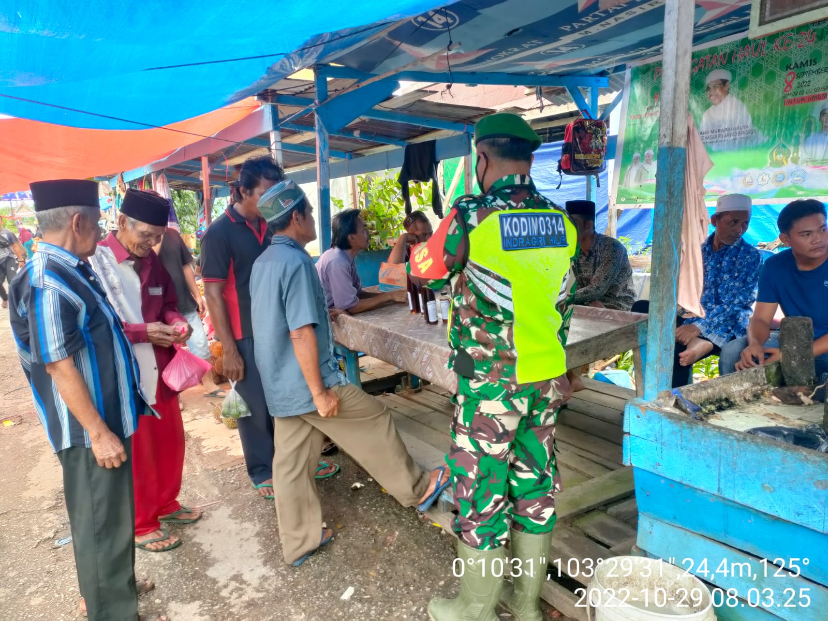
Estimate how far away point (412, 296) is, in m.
3.688
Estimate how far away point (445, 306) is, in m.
3.549
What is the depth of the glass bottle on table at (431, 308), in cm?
333.8
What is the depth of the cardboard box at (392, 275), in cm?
491.0
